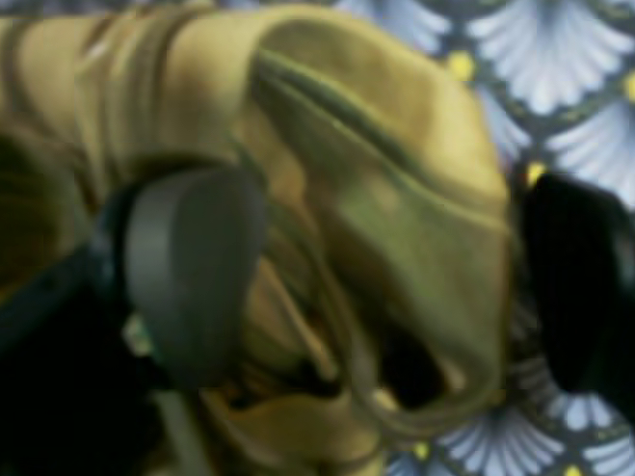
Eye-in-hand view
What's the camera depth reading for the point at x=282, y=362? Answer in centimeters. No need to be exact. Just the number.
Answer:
10
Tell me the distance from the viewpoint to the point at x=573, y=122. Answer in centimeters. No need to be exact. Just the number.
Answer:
10
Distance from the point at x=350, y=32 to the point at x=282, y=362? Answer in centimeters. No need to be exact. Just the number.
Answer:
6
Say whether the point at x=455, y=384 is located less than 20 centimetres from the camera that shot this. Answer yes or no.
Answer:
yes
